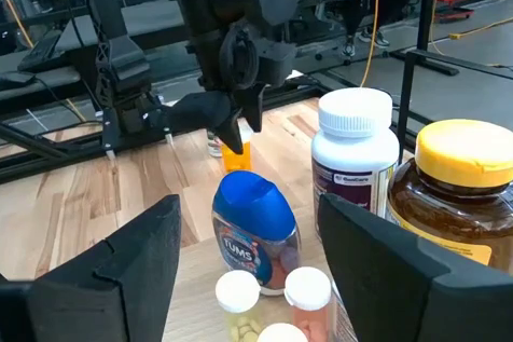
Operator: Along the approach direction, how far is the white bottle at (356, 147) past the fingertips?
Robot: 132 millimetres
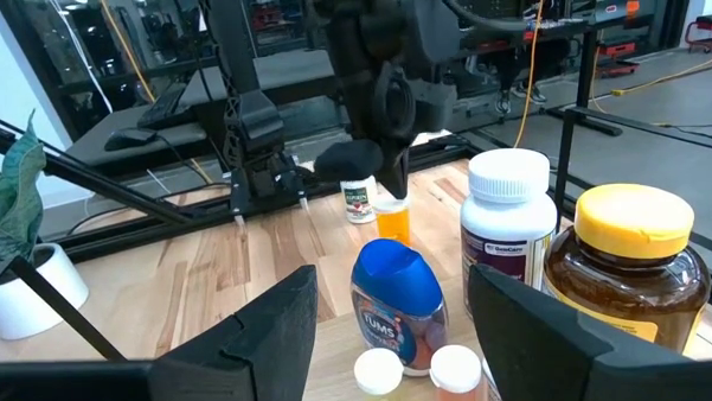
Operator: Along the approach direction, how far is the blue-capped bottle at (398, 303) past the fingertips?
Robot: 102 millimetres
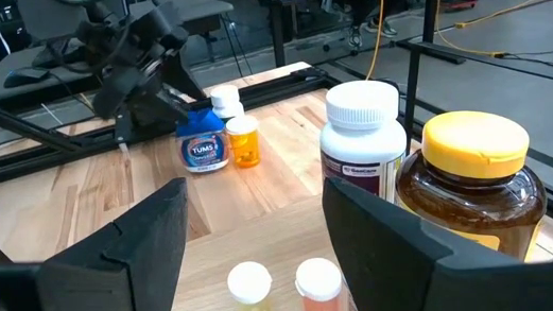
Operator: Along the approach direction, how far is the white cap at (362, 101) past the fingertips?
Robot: 138 millimetres
